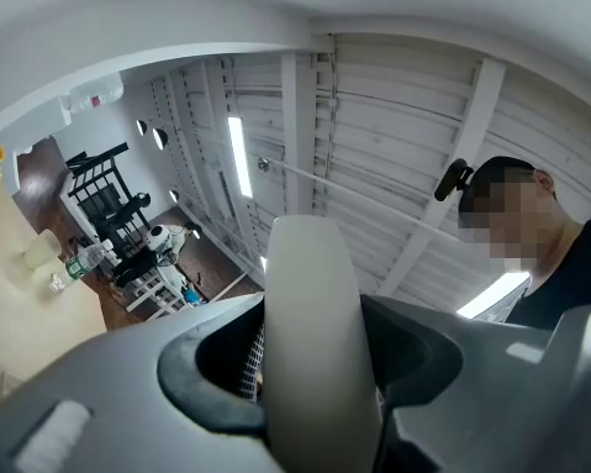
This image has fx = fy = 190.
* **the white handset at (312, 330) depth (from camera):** 10 centimeters.
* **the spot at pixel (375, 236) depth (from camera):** 231 centimeters.
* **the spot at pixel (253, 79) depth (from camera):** 199 centimeters.
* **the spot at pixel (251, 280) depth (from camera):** 561 centimeters.
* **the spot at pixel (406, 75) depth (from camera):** 103 centimeters.
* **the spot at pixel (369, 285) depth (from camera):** 302 centimeters.
